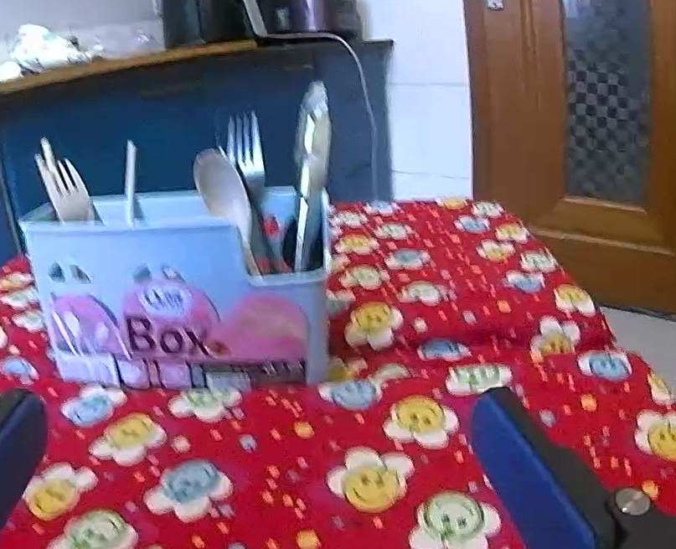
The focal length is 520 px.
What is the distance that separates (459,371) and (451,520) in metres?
0.111

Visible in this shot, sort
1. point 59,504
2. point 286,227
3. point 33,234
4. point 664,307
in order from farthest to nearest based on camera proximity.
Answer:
point 664,307, point 286,227, point 33,234, point 59,504

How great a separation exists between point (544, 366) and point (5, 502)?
0.293 m

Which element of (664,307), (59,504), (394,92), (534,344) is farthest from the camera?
(394,92)

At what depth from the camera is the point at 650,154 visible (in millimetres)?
1229

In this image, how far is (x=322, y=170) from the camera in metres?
0.322

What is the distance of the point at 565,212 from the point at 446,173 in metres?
0.410

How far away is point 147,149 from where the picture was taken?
88.8 centimetres

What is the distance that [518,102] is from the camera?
4.481 feet

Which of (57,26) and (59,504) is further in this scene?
(57,26)

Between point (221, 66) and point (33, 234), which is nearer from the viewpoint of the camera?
point (33, 234)

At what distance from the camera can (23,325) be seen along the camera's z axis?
0.375 m

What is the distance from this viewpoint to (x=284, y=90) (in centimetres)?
118.1

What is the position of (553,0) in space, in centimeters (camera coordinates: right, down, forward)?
(62.4, -73.0, 118.5)

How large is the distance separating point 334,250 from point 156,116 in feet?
1.922

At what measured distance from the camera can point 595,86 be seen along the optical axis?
1239 mm

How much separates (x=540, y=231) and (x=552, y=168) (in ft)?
0.633

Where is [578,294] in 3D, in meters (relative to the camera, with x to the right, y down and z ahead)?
(0.193, 0.018, 0.379)

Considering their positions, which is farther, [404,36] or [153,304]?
[404,36]

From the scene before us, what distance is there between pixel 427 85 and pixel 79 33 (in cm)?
105.3

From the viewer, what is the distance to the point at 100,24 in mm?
1206

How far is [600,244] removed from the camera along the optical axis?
138.6 cm

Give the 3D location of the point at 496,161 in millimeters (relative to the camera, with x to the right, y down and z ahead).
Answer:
(485, -331, 1476)
